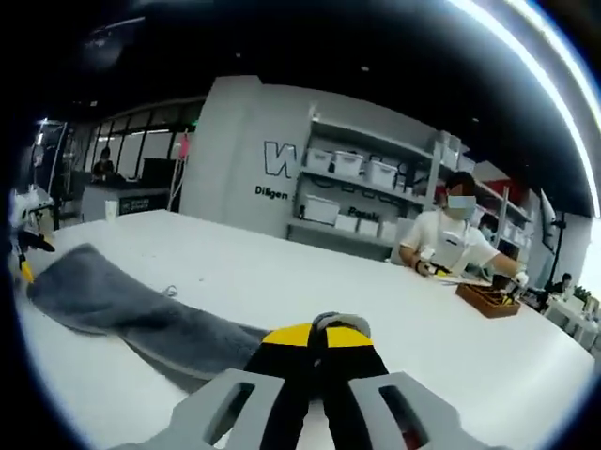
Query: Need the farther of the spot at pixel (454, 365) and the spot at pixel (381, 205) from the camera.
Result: spot at pixel (381, 205)
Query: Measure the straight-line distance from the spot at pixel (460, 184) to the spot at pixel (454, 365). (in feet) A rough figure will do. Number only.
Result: 4
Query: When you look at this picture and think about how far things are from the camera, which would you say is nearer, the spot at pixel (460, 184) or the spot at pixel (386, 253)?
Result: spot at pixel (460, 184)
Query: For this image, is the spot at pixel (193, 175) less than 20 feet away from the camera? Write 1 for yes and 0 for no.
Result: 1
